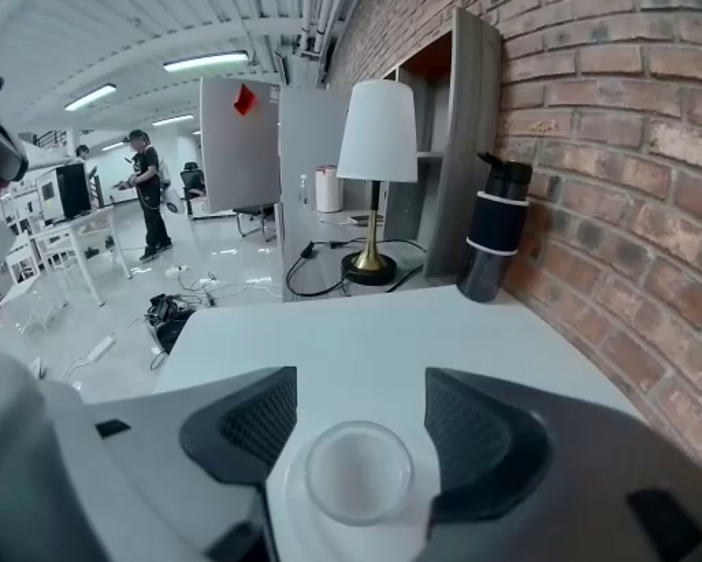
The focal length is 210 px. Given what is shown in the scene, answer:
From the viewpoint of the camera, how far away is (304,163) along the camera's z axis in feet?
4.486

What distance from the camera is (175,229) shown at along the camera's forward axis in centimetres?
315.0

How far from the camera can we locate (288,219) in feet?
2.921

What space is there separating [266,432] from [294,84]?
15.987 ft

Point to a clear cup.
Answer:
[359,471]

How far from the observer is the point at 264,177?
1324 millimetres

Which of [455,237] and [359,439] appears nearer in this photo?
[359,439]

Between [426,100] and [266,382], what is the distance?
2.479 feet

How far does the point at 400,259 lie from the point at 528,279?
31.7cm

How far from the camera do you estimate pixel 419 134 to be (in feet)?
1.731

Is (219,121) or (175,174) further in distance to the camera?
(175,174)

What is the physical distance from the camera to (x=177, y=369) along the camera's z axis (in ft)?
0.681

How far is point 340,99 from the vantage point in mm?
1181

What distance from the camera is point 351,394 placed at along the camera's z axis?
0.210 metres

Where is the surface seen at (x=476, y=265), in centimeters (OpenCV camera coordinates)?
(22.5, -2.5, 33.5)

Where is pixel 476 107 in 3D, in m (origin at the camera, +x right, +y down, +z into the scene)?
(0.255, -0.350, 0.299)

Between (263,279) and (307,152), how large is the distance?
113.9cm
